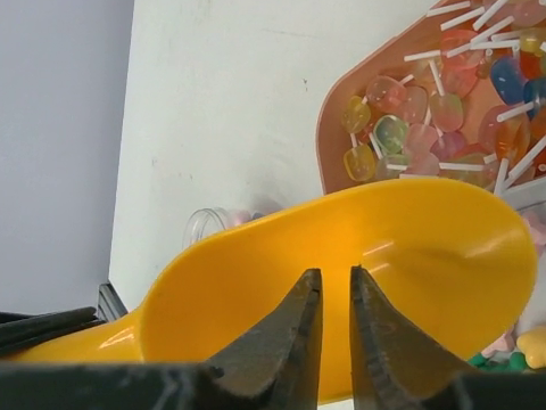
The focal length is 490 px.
**How far is it from pixel x=306, y=232 over to pixel x=422, y=206?
A) 0.022m
B) 0.038m**
B)

**I need to know: is pixel x=422, y=206 over 0.3m from the camera?
A) No
B) Yes**
A)

**Pixel x=491, y=65 closer than 0.086m to the lens?
A) Yes
B) No**
B)

**What distance separates pixel x=34, y=255 from pixel x=9, y=193?
A) 0.115m
B) 0.027m
C) 0.055m**
A)

**From this vantage point, how far off is pixel x=306, y=232?
A) 0.086m
B) 0.047m
C) 0.158m
D) 0.289m**
C)

**Please report the distance between the lens and pixel x=367, y=231.
A) 0.155m
B) 0.097m**
A)

**Less than 0.4m between the lens and pixel x=34, y=255?
A) No
B) Yes**
A)

